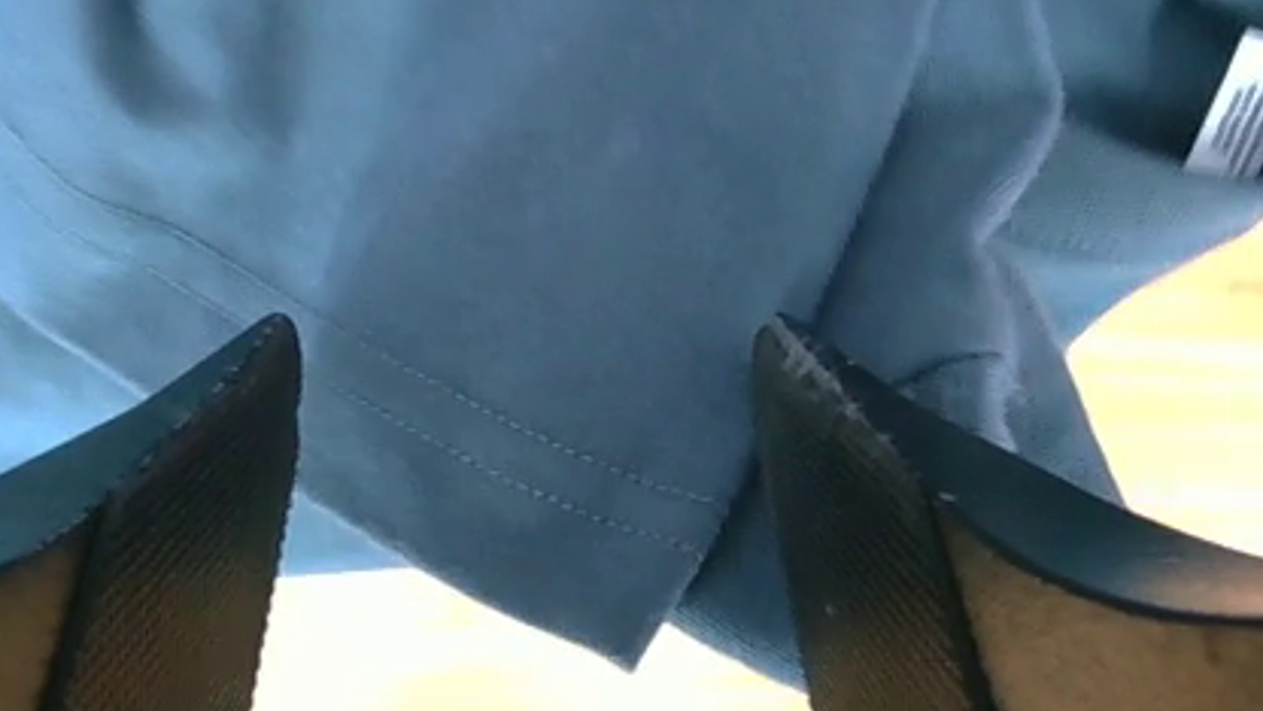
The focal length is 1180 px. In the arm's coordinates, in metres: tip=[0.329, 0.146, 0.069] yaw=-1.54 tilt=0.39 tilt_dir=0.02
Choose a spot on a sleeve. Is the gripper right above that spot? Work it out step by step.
Sleeve: pixel (581, 159)
Going straight down, the gripper lands at: (527, 266)
Offset right in the image ≈ 0.007 m
Offset up in the image ≈ 0.014 m
Image right, in the arm's axes = (cos(yaw), sin(yaw)) = (cos(-1.54), sin(-1.54)) = (0.031, -1.000)
Image up, in the arm's axes = (-sin(yaw), cos(yaw)) = (1.000, 0.031)
Move = offset right * image right + offset up * image up = 0.007 * (0.031, -1.000) + 0.014 * (1.000, 0.031) = (0.014, -0.007) m
New position = tip + move = (0.329, 0.146) + (0.014, -0.007) = (0.343, 0.139) m
Length of the move = sqrt(0.014^2 + (-0.007)^2) = 0.016 m
Lined up (within 0.02 m)? 0.016 < 0.02, so yes
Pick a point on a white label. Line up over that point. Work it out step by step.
White label: pixel (1249, 98)
Going straight down, the gripper lands at: (527, 266)
Offset right in the image ≈ 0.105 m
Offset up in the image ≈ 0.020 m
Image right, in the arm's axes = (cos(yaw), sin(yaw)) = (cos(-1.54), sin(-1.54)) = (0.031, -1.000)
Image up, in the arm's axes = (-sin(yaw), cos(yaw)) = (1.000, 0.031)
Move = offset right * image right + offset up * image up = 0.105 * (0.031, -1.000) + 0.020 * (1.000, 0.031) = (0.023, -0.104) m
New position = tip + move = (0.329, 0.146) + (0.023, -0.104) = (0.352, 0.042) m
Length of the move = sqrt(0.023^2 + (-0.104)^2) = 0.107 m
Already lined up (within 0.02 m)? 0.107 >= 0.02, so no
